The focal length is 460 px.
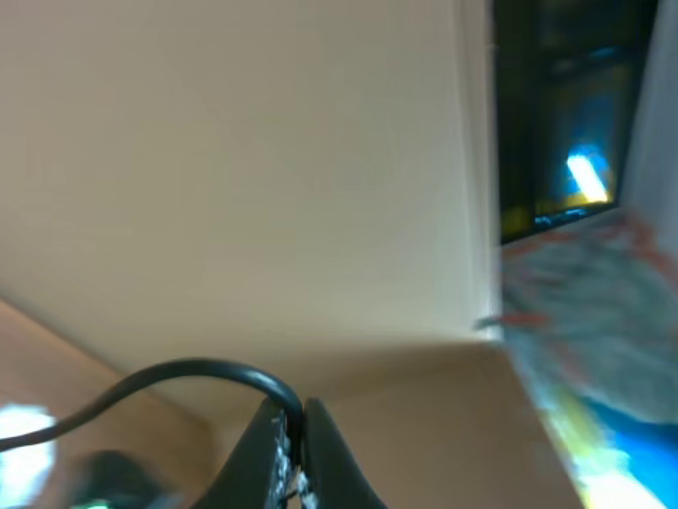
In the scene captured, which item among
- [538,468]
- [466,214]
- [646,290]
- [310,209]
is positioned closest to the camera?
[310,209]

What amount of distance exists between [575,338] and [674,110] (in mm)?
1254

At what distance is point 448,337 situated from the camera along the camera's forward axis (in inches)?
41.93

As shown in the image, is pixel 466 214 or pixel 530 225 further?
pixel 530 225

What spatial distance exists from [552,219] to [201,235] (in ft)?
9.546

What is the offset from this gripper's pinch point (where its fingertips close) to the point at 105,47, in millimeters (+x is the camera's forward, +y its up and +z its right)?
(360, 250, -234)

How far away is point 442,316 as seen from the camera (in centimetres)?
99.2

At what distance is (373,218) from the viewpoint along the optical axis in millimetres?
731

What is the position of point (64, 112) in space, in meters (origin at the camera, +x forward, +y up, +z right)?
(0.494, 0.162, -0.314)

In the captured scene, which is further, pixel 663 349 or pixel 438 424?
pixel 663 349

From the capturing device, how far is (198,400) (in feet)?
3.468

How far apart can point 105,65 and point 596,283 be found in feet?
9.597

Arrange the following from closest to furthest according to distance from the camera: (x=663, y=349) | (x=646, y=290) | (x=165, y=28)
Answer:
(x=165, y=28), (x=663, y=349), (x=646, y=290)

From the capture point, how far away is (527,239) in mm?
3107

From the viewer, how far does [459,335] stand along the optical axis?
107.0cm

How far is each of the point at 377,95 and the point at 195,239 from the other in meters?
0.337

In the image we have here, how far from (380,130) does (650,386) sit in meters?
2.441

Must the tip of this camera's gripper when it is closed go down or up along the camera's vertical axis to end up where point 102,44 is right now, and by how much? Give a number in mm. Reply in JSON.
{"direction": "up", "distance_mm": 251}

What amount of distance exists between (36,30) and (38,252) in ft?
1.094

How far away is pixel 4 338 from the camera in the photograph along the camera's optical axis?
0.660 metres

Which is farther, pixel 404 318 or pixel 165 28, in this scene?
pixel 404 318

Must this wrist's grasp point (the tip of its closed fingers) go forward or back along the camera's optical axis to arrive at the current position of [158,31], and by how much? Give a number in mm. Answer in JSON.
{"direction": "forward", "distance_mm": 362}

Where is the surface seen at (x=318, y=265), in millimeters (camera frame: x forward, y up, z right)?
(786, -18, -37)

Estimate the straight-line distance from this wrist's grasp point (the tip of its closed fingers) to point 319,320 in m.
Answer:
0.823

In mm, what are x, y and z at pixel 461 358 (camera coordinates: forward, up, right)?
(1138, -252, 293)

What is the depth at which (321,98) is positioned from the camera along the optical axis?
555mm

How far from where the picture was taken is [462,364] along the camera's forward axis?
44.87 inches
